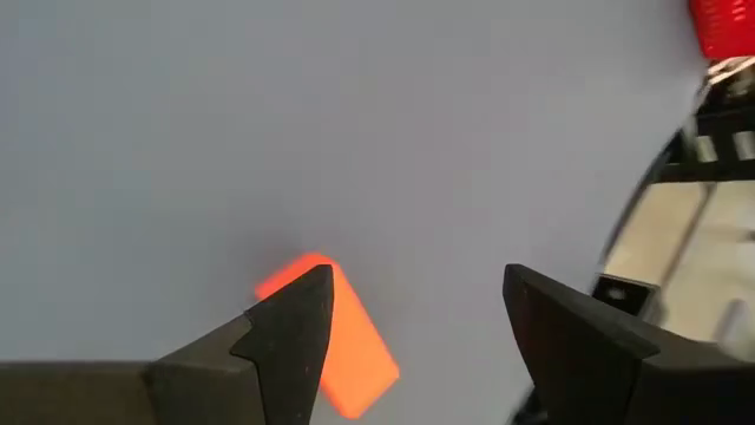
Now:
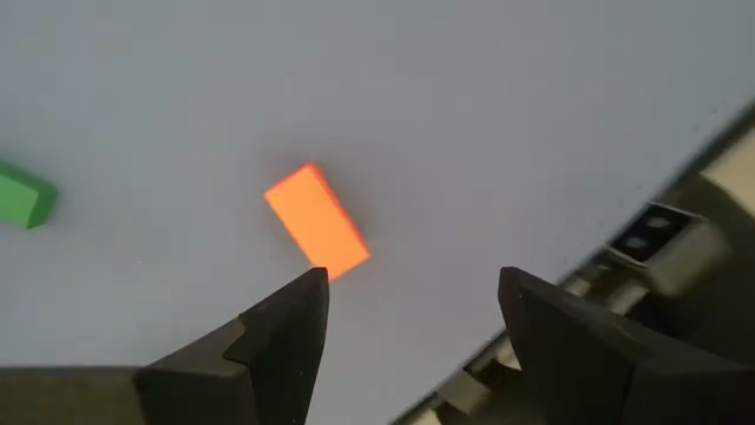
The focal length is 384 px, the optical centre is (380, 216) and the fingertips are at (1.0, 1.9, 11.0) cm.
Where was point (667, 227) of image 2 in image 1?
[627, 298]
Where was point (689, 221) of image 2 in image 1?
[647, 290]
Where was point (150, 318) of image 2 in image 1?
out of view
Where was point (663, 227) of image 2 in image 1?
[624, 298]
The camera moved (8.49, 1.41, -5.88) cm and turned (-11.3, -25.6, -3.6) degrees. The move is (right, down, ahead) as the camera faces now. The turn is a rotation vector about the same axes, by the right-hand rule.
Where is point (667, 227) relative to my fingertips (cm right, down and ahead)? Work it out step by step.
Same point in image 1: (627, 298)
Lens distortion: small
With the camera's turn undone = (627, 298) rotated by (11.3, 25.6, 3.6) degrees = (973, 275)
Shift in x = 973 - 667 = 306 px
Pixels from centre = 973 - 380 = 593 px
Depth = (focal length * move right - pixels from centre * move ahead) / shift = (384 * 8.49 - 593 * (-5.88)) / 306 = (3260.16 - (-3486.84)) / 306 = 6747 / 306 = 22.0 cm
Right of the camera: about 16.6 cm
Down from the camera: about 0.6 cm
From the fingertips = (right, down, depth) - fingertips = (16.6, 0.6, 22.0) - (1.0, 1.9, 11.0) = (15.6, -1.3, 11.0) cm
Would closing now pinch that exact spot? no
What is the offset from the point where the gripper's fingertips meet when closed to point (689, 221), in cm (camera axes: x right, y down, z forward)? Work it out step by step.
Same point in image 1: (647, 290)
Lens distortion: small
With the camera's turn undone = (647, 290) rotated by (11.3, 25.6, 3.6) degrees = (1027, 268)
Shift in x = 1027 - 689 = 338 px
Pixels from centre = 1027 - 380 = 647 px
Depth = (focal length * move right - pixels from centre * move ahead) / shift = (384 * 8.49 - 647 * (-5.88)) / 338 = (3260.16 - (-3804.36)) / 338 = 7064.52 / 338 = 20.9 cm
Right of the camera: about 17.1 cm
Down from the camera: about 0.3 cm
From the fingertips = (right, down, depth) - fingertips = (17.1, 0.3, 20.9) - (1.0, 1.9, 11.0) = (16.1, -1.6, 9.9) cm
Would closing now pinch that exact spot? no
